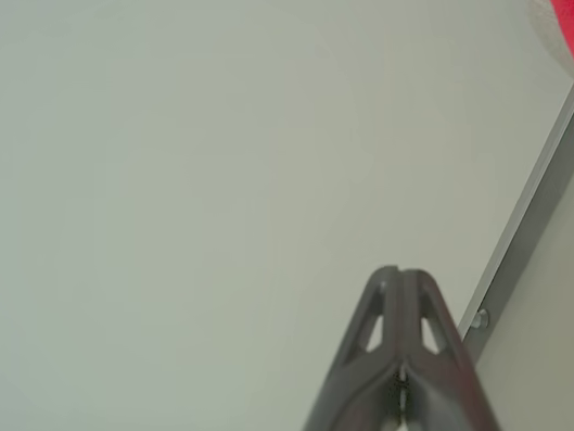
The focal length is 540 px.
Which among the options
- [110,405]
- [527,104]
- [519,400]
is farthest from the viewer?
[110,405]

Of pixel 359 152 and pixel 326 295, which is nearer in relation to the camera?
pixel 359 152

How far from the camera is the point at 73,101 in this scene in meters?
0.69

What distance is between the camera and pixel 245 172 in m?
0.74

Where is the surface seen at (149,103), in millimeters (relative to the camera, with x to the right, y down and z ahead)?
(-159, -131, 694)

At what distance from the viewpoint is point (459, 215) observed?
775 mm

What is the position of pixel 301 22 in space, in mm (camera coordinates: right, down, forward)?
(20, -225, 661)

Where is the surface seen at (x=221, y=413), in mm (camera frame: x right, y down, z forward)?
(-113, 339, 924)

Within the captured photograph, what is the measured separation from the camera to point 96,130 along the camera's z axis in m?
0.70

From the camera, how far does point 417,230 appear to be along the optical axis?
78.3cm

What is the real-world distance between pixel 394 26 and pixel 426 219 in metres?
0.27

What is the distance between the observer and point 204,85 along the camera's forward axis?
27.09 inches

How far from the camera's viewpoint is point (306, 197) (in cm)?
75.7

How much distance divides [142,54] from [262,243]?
0.28 meters

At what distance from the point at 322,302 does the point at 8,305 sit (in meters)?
0.44

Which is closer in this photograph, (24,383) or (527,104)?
(527,104)

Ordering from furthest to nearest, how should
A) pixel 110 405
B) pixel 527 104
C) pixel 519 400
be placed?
pixel 110 405, pixel 519 400, pixel 527 104

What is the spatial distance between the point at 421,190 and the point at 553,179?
260 millimetres

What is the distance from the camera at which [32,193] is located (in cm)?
73.5

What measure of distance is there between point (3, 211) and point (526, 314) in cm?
76.6

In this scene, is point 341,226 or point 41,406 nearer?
point 341,226

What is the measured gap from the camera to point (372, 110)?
0.70m

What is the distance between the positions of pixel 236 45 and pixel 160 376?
523 mm
